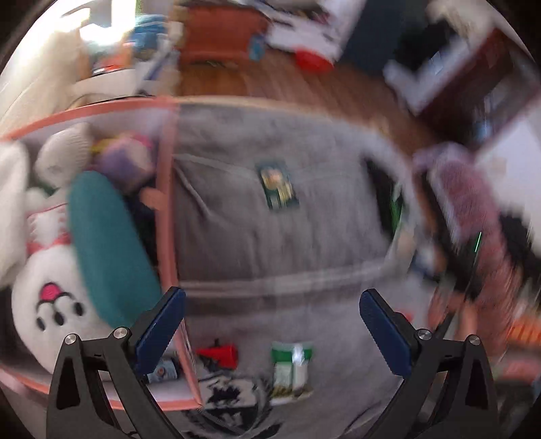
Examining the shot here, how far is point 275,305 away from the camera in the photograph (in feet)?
0.842

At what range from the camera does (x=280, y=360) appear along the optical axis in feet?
0.757

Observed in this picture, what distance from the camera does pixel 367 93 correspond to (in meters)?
1.564

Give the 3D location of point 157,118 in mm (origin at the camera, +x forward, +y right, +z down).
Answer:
(209, -143, -139)

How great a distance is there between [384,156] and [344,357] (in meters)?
0.443

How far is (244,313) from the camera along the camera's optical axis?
24.3 centimetres

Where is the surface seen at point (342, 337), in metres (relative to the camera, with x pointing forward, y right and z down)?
(0.264, 0.106, 0.160)

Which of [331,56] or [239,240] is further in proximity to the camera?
[331,56]

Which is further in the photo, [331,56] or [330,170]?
[331,56]

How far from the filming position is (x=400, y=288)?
0.322 meters

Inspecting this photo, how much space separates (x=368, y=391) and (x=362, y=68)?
9.751 feet

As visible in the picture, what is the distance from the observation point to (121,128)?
0.200 m

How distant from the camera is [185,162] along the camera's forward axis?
295 mm

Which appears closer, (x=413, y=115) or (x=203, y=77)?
(x=203, y=77)

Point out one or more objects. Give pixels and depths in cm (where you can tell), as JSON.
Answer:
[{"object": "white plush toy", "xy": [47, 314]}, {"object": "teal oval case", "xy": [108, 250], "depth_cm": 13.0}, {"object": "red cone", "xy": [219, 355], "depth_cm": 21.4}, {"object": "green-white packet", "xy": [292, 371], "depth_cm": 22.8}, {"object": "small green card", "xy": [277, 186], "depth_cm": 32.5}, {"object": "grey blanket", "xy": [270, 250], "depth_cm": 28.3}]

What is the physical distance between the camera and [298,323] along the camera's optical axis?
10.08 inches

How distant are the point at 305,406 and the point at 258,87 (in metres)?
1.407

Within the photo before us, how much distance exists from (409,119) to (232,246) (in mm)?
2475
